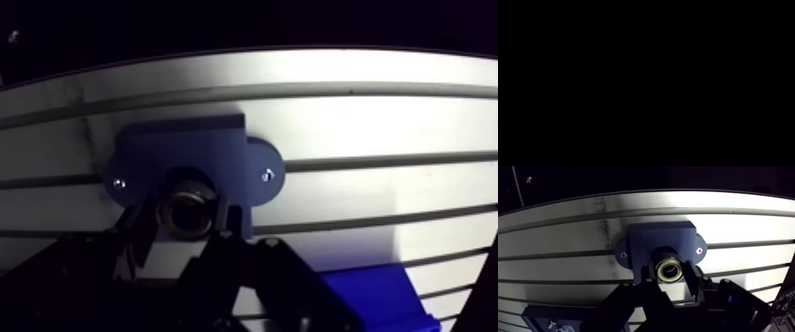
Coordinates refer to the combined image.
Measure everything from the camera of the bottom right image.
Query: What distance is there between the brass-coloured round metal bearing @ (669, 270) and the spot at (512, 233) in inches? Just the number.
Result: 9
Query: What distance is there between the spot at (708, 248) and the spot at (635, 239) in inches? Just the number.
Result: 4
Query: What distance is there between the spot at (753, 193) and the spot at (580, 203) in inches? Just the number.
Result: 9
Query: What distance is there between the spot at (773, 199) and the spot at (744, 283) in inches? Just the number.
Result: 6
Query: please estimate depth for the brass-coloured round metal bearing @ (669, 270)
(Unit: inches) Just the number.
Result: 7
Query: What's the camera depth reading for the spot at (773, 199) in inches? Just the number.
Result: 7
